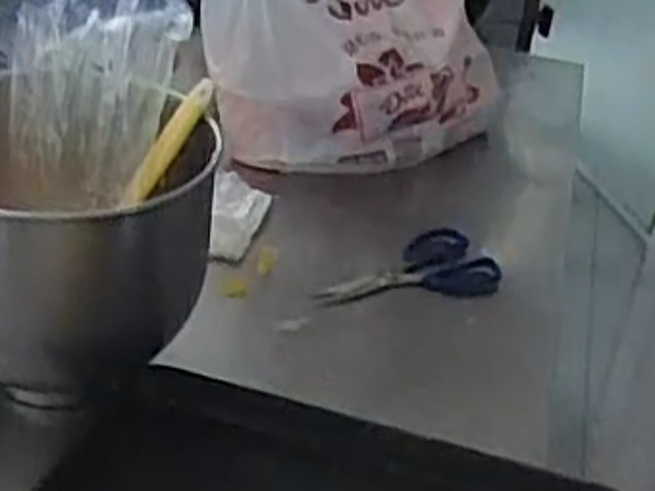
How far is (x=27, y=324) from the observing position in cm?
77.7

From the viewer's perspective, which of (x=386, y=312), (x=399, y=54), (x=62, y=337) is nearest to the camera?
(x=62, y=337)

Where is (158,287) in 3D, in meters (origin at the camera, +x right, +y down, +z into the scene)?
(-0.127, 0.032, 0.840)

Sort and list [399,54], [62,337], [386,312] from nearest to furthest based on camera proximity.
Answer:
[62,337], [386,312], [399,54]

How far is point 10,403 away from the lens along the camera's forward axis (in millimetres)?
871

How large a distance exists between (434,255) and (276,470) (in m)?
0.343

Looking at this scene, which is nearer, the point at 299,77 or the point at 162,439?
the point at 162,439

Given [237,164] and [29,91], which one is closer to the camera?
[29,91]

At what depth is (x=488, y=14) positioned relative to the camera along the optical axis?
2.812m

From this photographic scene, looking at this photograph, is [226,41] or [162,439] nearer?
[162,439]

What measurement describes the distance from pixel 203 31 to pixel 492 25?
184.8 cm

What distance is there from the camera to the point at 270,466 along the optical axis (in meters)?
0.861

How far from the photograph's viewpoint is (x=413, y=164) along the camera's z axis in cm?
126.7

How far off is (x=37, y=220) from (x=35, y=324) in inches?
3.98

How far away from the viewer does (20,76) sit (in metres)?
0.847

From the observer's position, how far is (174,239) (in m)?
0.810

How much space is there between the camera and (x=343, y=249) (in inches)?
46.24

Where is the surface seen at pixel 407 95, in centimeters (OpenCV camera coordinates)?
(8.9, -16.8, 122.3)

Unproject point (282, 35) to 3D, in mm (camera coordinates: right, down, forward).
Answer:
(-45, -211, 1101)

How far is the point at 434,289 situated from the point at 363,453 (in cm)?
26.3

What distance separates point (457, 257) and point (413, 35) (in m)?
0.280

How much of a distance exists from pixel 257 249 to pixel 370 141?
230mm

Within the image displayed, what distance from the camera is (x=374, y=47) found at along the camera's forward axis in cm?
117.6
